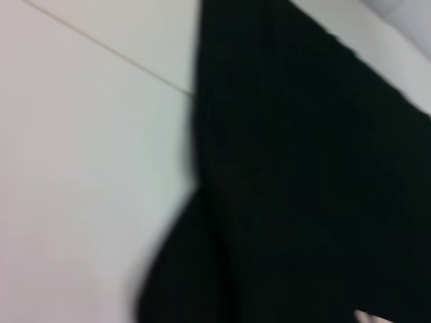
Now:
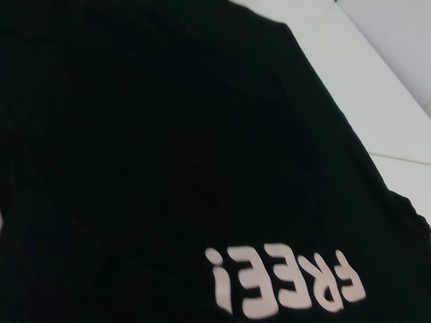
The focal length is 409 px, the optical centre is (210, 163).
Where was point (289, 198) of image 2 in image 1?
[424, 288]
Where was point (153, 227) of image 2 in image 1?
[322, 273]
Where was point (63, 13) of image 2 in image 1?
[278, 72]
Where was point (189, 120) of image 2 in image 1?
[354, 188]
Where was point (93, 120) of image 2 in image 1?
[289, 168]
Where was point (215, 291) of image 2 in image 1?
out of view
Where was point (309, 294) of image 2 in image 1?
out of view
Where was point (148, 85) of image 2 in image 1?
[328, 149]
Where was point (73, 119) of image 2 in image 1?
[277, 163]
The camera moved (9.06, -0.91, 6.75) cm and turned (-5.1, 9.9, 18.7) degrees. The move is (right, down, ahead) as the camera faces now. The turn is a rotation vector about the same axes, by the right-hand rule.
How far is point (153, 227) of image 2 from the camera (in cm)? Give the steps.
Same point in image 1: (322, 273)
Lens distortion: small
Without the rotation = (322, 273) rotated by (5.1, -9.9, -18.7) degrees = (271, 204)
Parallax in x = 271 − 153 = 118 px
Pixels from centre = 271 − 210 = 61 px
Depth = (focal length × move right − pixels from centre × move ahead) / parallax = (409 × 9.06 − 61 × 6.75) / 118 = (3705.54 − 411.75) / 118 = 3293.79 / 118 = 27.9 cm
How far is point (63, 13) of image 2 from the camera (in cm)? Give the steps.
Same point in image 1: (278, 72)
Lens distortion: small
Without the rotation = (278, 72) rotated by (5.1, -9.9, -18.7) degrees = (170, 28)
Parallax in x = 170 − 63 = 107 px
Pixels from centre = 170 − 210 = -40 px
Depth = (focal length × move right − pixels from centre × move ahead) / parallax = (409 × 9.06 − (-40) × 6.75) / 107 = (3705.54 − (-270)) / 107 = 3975.54 / 107 = 37.2 cm
